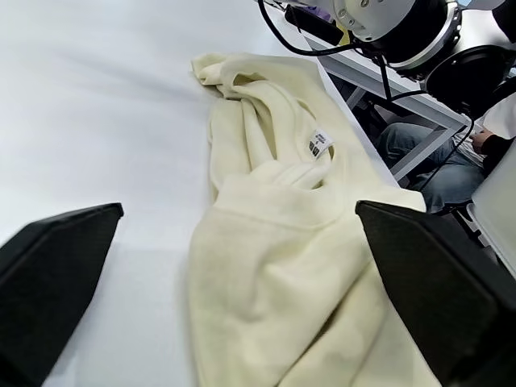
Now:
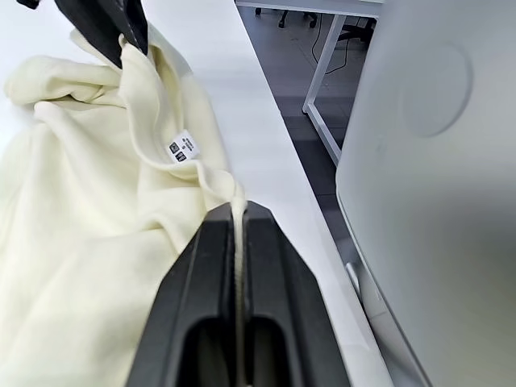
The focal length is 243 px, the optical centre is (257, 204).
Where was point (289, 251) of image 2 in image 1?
on the gripper
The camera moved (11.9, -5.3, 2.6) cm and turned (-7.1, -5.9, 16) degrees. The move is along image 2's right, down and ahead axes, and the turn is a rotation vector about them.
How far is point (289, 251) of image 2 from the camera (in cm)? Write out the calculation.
In image 1: it moves with the camera, so can't triangulate
Depth ≈ 6.8 cm
